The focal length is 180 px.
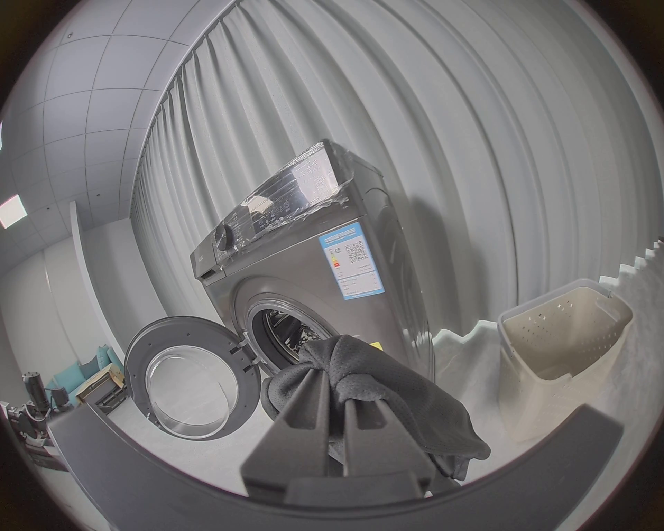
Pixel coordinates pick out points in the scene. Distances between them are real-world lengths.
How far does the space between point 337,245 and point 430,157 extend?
61.7 cm

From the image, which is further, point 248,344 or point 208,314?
point 208,314

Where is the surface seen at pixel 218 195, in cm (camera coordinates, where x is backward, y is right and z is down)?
(-104.9, -78.4, -47.4)

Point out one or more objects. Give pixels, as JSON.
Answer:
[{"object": "black garment", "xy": [386, 395]}]

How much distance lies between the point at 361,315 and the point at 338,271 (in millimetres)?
84

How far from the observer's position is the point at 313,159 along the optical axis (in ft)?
0.757

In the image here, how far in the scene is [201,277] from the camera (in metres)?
0.510

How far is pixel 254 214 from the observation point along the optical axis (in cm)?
30.9

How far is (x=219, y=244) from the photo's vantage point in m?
0.368

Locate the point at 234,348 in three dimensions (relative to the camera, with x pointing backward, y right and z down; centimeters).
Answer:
(-49.8, -31.5, 26.6)

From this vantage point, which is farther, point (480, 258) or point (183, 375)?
point (480, 258)

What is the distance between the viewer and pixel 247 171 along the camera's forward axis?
0.893m

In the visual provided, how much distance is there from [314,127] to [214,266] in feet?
2.413

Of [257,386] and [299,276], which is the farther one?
[257,386]

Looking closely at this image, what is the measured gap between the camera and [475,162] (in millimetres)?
516

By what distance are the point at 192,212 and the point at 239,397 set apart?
4.596 feet

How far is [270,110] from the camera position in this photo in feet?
2.493

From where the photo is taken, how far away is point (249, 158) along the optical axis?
0.882 m
